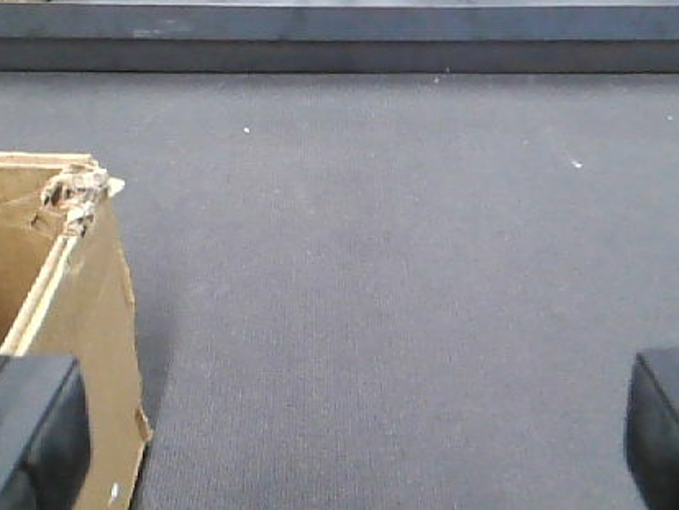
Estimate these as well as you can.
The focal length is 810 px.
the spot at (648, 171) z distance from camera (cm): 71.8
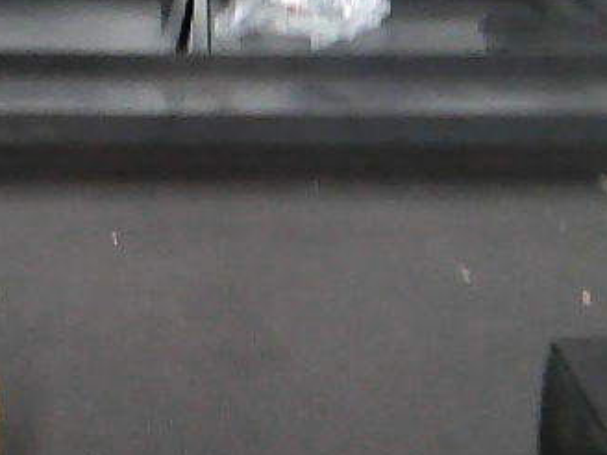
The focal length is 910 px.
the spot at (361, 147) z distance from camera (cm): 92.5
